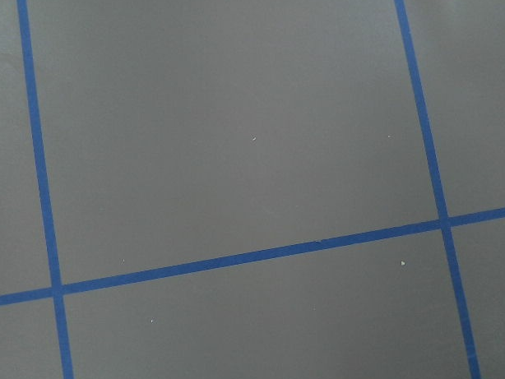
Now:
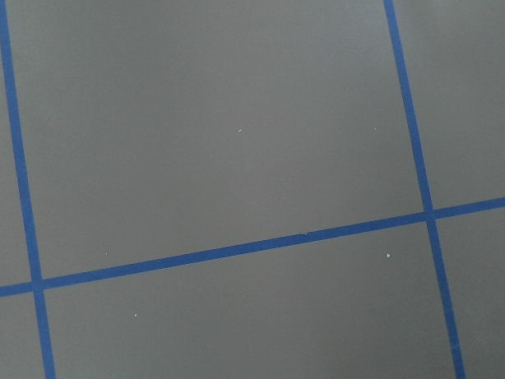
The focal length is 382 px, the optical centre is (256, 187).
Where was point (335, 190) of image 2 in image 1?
[349, 197]
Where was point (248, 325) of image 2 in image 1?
[263, 331]
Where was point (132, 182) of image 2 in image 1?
[148, 189]
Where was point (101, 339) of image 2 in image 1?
[118, 345]
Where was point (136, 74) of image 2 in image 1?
[153, 84]
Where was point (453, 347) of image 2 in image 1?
[470, 356]
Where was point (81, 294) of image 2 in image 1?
[99, 300]
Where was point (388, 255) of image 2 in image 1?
[403, 262]
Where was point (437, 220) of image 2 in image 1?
[452, 228]
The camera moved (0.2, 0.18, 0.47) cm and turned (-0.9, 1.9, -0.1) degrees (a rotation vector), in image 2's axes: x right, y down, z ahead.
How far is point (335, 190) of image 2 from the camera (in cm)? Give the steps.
Same point in image 1: (349, 197)
Lens distortion: small
Without the rotation = (349, 197) rotated by (0.9, -1.9, 0.1) degrees = (336, 191)
Parallax in x = 336 − 335 = 1 px, too small to triangulate
Depth by eye ≈ 39.8 cm
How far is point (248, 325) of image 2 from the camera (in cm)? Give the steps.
Same point in image 1: (263, 331)
Lens distortion: small
Without the rotation = (263, 331) rotated by (0.9, -1.9, 0.1) degrees = (250, 324)
Parallax in x = 250 − 248 = 2 px, too small to triangulate
Depth by eye ≈ 38.5 cm
